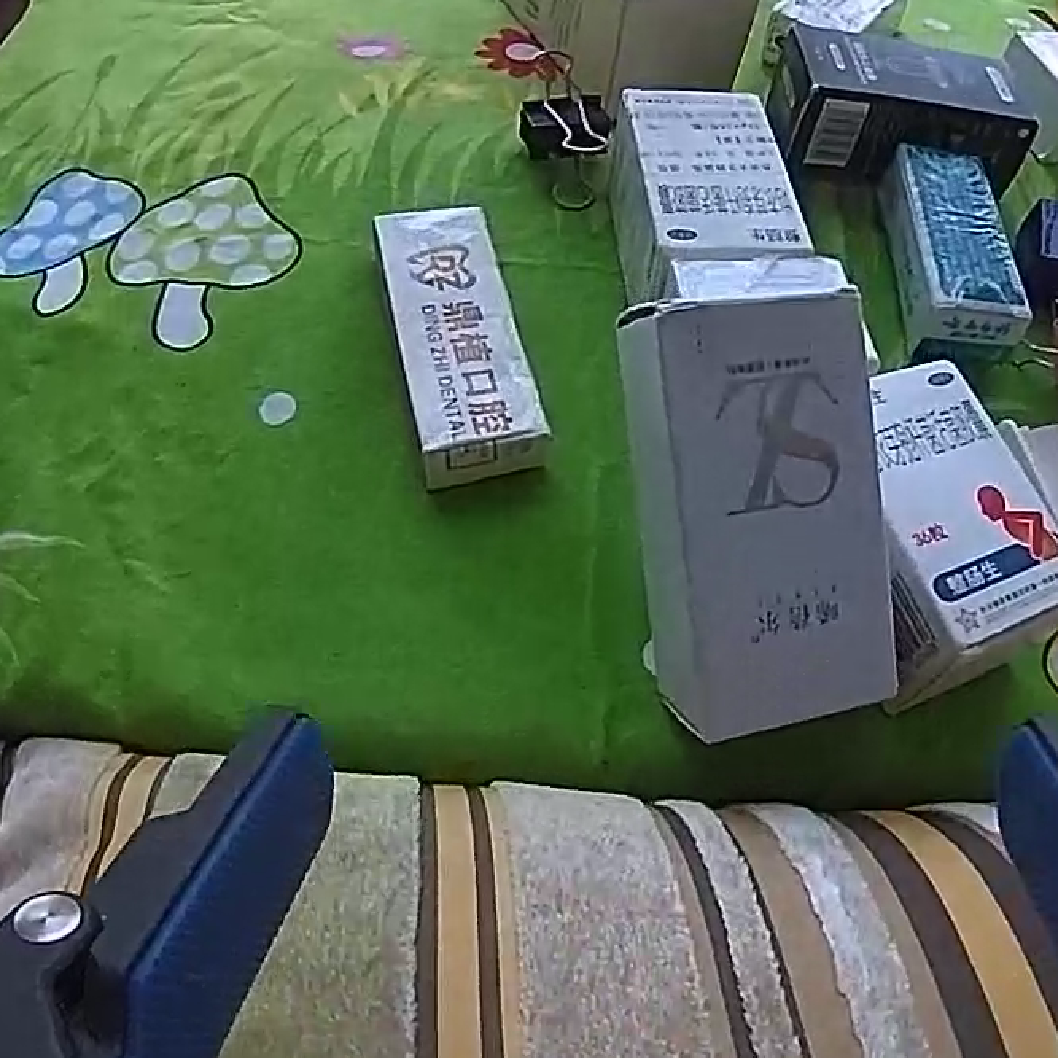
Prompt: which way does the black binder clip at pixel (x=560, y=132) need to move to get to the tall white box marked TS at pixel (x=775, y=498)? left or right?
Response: right

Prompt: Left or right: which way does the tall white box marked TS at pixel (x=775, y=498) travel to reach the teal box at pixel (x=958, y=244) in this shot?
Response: right

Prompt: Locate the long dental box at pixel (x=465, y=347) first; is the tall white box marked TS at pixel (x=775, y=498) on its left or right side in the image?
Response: right

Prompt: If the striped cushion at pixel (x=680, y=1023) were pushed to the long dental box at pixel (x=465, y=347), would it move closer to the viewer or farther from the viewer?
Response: farther

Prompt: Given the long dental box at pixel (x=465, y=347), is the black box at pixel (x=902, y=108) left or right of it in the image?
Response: right

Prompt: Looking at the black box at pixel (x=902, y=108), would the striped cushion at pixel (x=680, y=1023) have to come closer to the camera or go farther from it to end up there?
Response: farther

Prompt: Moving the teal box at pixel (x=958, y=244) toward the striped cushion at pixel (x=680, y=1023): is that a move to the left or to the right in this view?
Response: left

